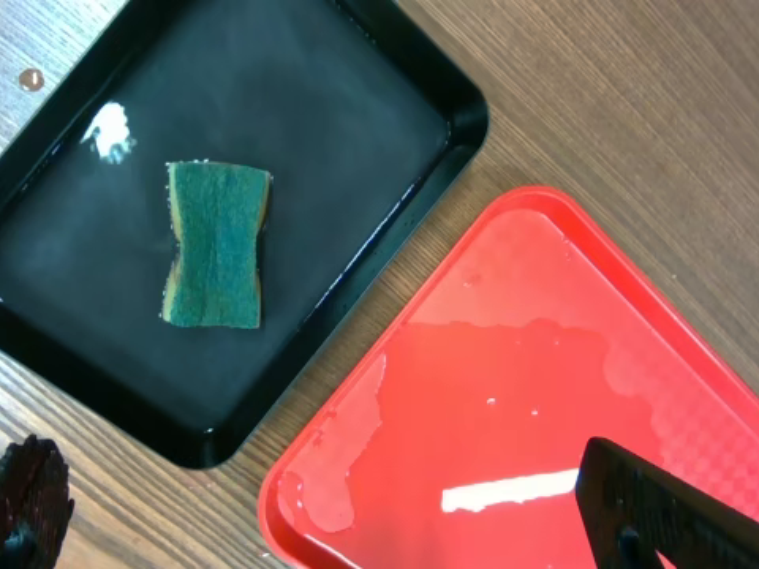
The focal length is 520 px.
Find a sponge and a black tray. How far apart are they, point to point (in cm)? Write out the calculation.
Sponge: at (215, 244), depth ≈ 28.2 cm
Black tray: at (196, 389), depth ≈ 31.6 cm
Gap in the image plane ≈ 8.9 cm
Depth gap = 31.6 − 28.2 = 3.4 cm
Straight-line distance = √(gap in the image plane² + depth gap²) = √(8.9² + 3.4²) = 9.5 cm
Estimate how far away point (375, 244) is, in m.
0.32
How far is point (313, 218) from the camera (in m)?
0.32
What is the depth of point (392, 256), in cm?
30.1
